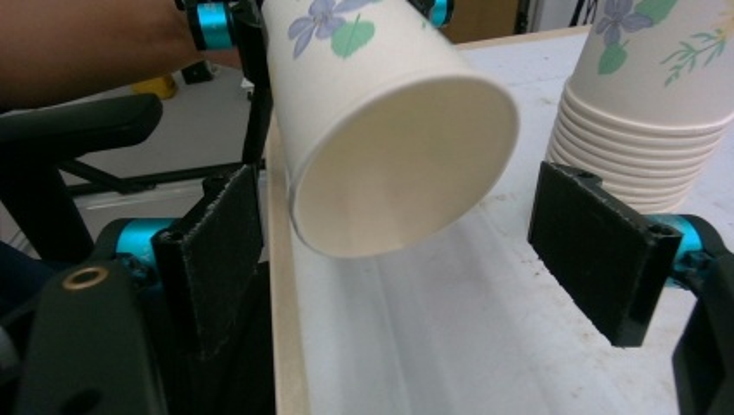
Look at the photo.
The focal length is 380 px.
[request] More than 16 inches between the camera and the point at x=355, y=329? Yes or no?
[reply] No
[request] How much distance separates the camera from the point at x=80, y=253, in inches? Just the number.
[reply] 17.5
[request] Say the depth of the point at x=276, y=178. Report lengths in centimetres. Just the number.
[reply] 32.9
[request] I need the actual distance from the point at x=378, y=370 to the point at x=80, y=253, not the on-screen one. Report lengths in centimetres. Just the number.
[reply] 43.1
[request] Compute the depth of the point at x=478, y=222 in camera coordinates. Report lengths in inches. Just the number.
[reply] 10.4
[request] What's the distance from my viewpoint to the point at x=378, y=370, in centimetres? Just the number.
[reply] 18.8
